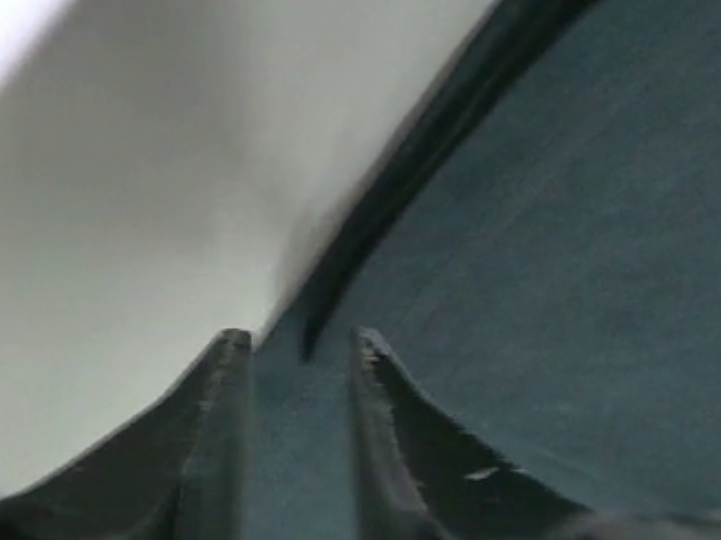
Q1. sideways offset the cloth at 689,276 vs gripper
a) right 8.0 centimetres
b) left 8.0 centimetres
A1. a)

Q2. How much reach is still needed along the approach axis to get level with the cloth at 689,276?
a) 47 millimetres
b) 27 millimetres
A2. b)

